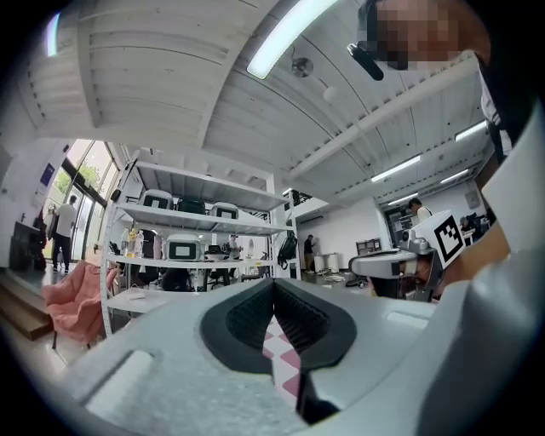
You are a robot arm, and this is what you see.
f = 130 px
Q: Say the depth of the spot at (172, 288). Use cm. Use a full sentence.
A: Seen from the camera, the spot at (172, 288) lies at a depth of 189.2 cm.
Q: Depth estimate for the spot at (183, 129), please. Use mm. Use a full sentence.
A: The spot at (183, 129) appears at a camera distance of 1575 mm.
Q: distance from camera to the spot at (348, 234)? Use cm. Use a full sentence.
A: The spot at (348, 234) lies at roughly 459.8 cm from the camera.
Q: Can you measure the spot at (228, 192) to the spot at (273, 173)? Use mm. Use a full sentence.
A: A string stretched from the spot at (228, 192) to the spot at (273, 173) would measure 1311 mm.
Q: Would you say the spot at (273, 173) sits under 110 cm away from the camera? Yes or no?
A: No.
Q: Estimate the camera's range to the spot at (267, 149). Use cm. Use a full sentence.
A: The distance between the lens and the spot at (267, 149) is 226.5 cm.
